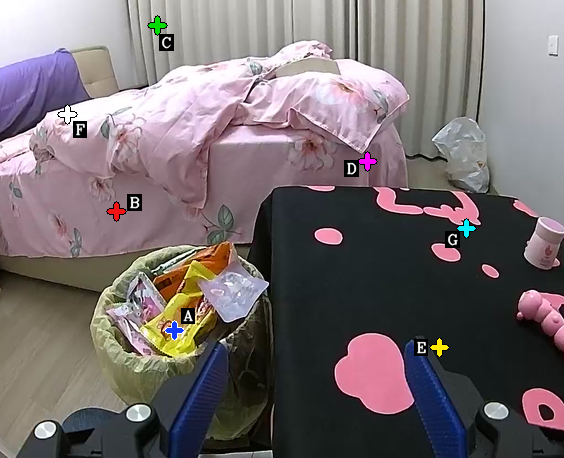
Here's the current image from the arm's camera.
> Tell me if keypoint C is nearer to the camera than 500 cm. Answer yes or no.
yes
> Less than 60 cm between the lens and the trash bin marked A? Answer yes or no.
yes
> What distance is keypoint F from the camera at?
approx. 81.0 cm
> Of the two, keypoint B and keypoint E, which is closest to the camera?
keypoint E
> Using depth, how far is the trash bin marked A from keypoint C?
approx. 279.9 cm
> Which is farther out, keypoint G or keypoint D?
keypoint D
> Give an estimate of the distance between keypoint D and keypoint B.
approx. 69.5 cm
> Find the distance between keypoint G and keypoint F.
approx. 104.1 cm
